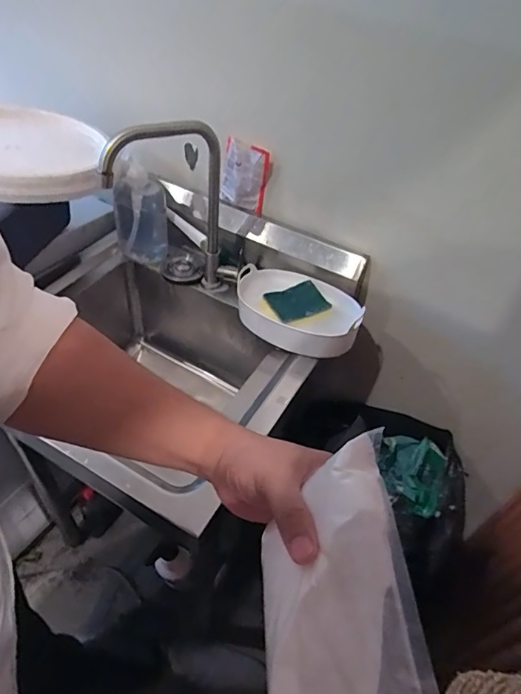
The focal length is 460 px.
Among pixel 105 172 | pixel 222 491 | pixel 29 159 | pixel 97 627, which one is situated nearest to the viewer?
pixel 222 491

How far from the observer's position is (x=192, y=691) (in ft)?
3.30

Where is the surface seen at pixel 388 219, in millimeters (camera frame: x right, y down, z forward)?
(193, -192, 698)

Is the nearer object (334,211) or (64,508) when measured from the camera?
(334,211)

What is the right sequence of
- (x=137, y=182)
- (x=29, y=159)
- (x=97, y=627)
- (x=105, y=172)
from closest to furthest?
1. (x=105, y=172)
2. (x=29, y=159)
3. (x=137, y=182)
4. (x=97, y=627)

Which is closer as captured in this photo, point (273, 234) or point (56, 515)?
point (273, 234)

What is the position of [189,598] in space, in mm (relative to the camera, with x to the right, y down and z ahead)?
(-181, 638, 1180)

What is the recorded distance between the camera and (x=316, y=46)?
506 millimetres

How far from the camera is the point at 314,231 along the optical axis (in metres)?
0.81

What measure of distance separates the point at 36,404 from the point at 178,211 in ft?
1.91

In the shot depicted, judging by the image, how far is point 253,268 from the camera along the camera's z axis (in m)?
0.80

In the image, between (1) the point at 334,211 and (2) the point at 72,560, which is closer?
(1) the point at 334,211

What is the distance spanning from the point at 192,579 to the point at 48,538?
1.848ft

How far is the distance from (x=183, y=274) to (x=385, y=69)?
0.53 metres

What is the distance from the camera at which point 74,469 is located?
60.1cm

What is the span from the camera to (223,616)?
115.1 centimetres

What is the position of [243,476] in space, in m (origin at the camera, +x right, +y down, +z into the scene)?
(-0.013, 0.097, 0.350)

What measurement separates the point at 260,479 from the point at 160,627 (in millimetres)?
1032

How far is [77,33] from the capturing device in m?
0.82

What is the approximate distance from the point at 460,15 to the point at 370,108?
16.1cm

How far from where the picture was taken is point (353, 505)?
0.30 m

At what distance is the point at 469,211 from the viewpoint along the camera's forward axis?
631 millimetres

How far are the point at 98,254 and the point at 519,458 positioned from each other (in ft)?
2.87
